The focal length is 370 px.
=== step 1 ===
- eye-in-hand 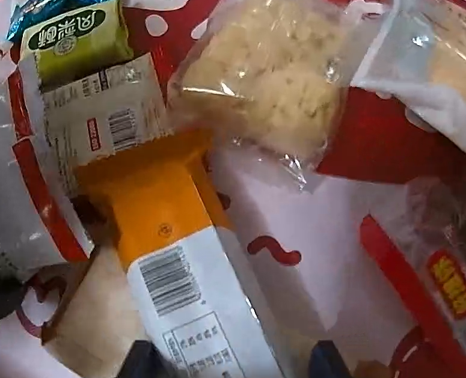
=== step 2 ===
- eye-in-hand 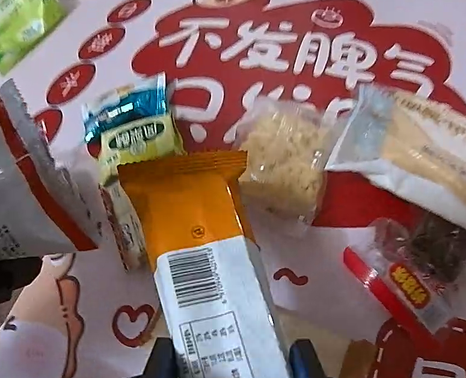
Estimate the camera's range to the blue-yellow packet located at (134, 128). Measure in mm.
274 mm
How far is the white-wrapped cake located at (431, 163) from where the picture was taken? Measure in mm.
197 mm
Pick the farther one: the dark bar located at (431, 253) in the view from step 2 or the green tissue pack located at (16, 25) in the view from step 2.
The green tissue pack
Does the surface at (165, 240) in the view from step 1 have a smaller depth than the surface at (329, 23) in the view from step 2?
Yep
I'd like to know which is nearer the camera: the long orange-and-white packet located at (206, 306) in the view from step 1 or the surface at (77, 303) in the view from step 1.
The long orange-and-white packet located at (206, 306) in the view from step 1
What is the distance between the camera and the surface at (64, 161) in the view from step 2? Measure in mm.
294 mm
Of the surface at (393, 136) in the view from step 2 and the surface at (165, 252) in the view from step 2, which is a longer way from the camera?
The surface at (393, 136) in the view from step 2
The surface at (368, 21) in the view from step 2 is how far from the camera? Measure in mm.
342 mm
